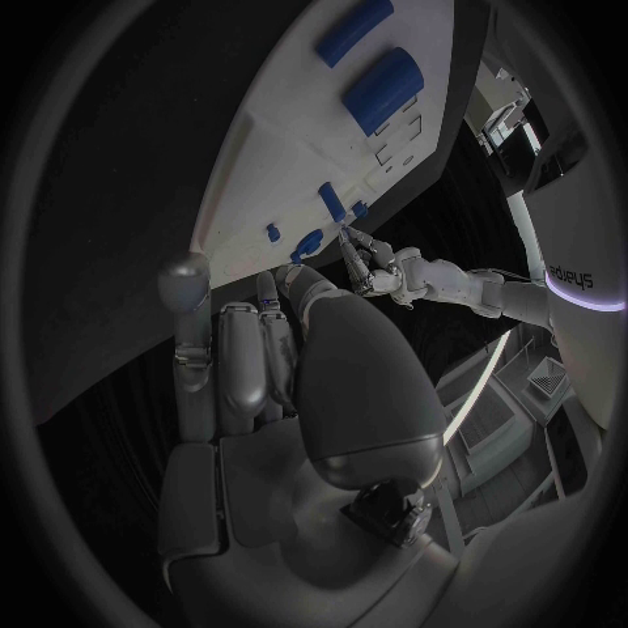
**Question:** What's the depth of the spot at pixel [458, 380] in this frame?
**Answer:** About 2044 millimetres.

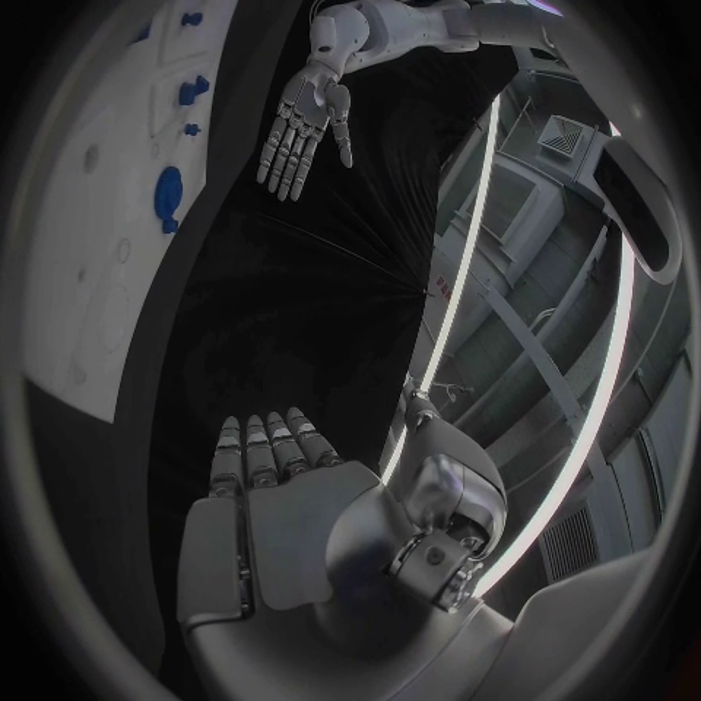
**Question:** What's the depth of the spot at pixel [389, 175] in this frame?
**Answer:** About 956 millimetres.

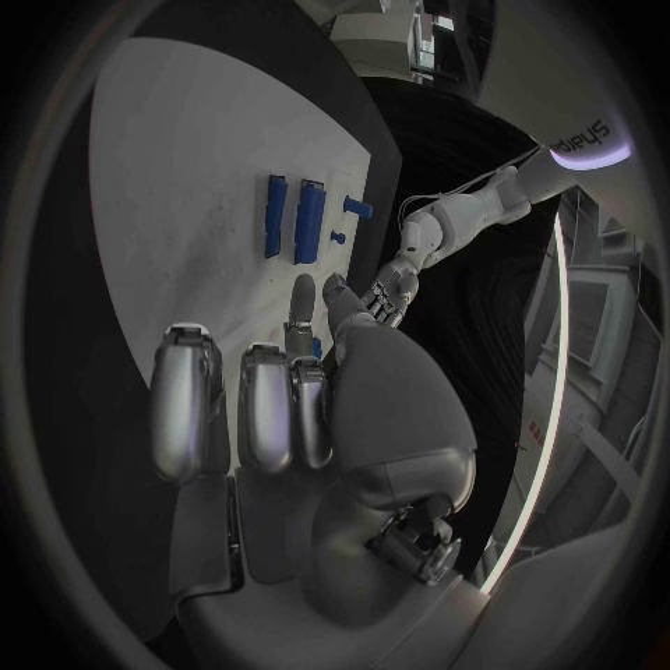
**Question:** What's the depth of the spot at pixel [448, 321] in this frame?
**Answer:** About 979 millimetres.

